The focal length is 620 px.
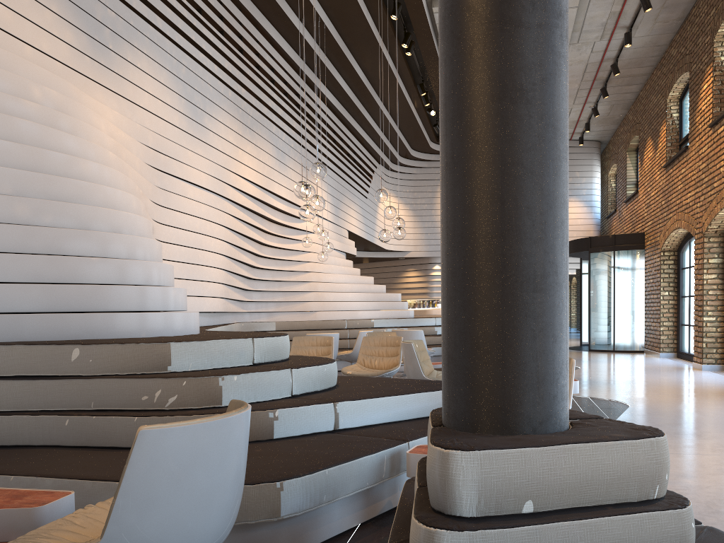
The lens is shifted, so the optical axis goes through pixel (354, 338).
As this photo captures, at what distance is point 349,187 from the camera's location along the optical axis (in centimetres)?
1407

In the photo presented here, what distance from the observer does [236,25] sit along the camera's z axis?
836 centimetres

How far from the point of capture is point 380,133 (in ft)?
50.7

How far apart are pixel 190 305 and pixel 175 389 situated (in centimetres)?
381

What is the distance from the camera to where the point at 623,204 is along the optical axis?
1684cm

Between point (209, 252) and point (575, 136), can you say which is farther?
point (575, 136)

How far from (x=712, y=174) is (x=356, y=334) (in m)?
6.39

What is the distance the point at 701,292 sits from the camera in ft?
33.6

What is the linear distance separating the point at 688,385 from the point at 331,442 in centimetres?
681

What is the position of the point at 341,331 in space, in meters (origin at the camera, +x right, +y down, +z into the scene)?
(-0.24, -0.13, 11.62)

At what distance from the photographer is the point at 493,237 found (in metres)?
1.71

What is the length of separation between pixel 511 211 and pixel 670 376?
8.95 meters

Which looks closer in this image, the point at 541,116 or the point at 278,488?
the point at 541,116

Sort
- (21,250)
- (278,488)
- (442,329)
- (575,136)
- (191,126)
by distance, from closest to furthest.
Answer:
(442,329) → (278,488) → (21,250) → (191,126) → (575,136)

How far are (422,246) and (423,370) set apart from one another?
44.6 feet

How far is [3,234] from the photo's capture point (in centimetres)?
372

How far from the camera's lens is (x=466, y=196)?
1749mm

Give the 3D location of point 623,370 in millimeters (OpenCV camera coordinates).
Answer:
(4486, 533, 10415)

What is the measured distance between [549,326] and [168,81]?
19.6ft

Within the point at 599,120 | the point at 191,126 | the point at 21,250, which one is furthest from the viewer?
the point at 599,120

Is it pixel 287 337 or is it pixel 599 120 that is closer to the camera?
pixel 287 337

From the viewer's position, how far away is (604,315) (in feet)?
48.8

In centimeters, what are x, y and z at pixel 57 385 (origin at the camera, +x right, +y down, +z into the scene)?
(-157, 25, 330)
